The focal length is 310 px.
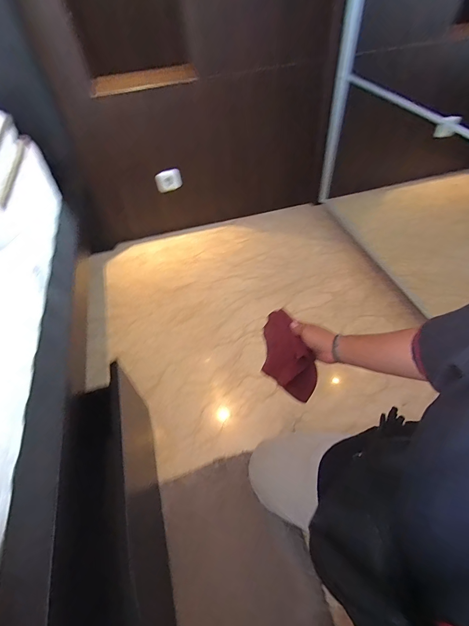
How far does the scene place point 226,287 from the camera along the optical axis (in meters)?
1.238

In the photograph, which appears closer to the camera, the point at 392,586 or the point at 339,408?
the point at 392,586

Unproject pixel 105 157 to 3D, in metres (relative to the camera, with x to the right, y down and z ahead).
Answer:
(-0.506, -0.611, 1.221)

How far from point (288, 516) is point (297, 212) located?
1246 mm

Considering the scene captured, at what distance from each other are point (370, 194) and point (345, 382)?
3.276 feet

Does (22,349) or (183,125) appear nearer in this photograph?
(22,349)

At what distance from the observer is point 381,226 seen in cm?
137.6

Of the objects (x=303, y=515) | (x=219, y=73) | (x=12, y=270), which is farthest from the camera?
(x=219, y=73)

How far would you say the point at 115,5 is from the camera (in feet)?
3.905

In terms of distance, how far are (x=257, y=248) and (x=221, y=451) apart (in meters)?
0.896

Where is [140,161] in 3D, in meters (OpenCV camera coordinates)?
(-0.389, -0.627, 1.290)

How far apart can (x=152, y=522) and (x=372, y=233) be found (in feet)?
4.253

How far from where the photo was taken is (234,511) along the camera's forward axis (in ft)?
2.568

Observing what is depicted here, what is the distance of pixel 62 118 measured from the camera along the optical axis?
3.579 feet

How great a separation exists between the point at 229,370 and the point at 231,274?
0.445m

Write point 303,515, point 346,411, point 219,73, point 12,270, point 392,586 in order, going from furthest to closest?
point 219,73, point 346,411, point 12,270, point 303,515, point 392,586

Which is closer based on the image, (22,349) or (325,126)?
(22,349)

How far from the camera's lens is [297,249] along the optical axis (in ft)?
4.535

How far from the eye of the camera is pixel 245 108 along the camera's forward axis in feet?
4.442

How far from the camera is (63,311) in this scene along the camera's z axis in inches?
31.08

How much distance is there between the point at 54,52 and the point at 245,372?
114.7cm

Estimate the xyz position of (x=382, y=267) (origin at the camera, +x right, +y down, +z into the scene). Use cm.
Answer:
(58.2, -17.9, 123.5)

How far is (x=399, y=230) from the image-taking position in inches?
54.38
